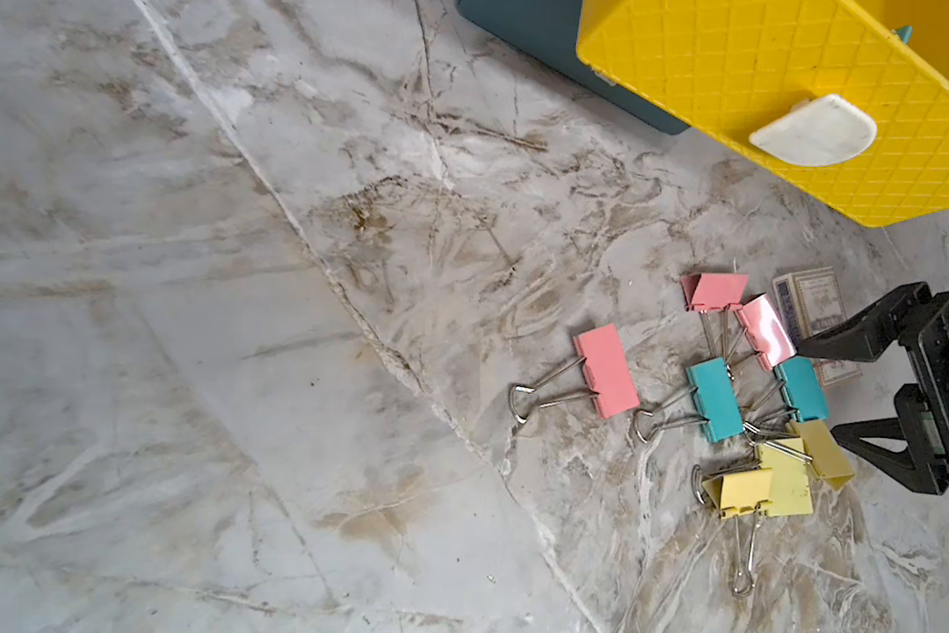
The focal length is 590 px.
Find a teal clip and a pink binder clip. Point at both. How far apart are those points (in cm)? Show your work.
Teal clip: at (713, 389), depth ≈ 40.3 cm
Pink binder clip: at (602, 360), depth ≈ 36.0 cm
Difference in the image plane ≈ 8.5 cm
Depth difference = 40.3 − 36.0 = 4.3 cm
Straight-line distance = √(difference in the image plane² + depth difference²) = √(8.5² + 4.3²) = 9.5 cm
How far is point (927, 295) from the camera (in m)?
0.39
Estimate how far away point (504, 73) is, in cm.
37.6
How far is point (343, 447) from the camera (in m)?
0.29
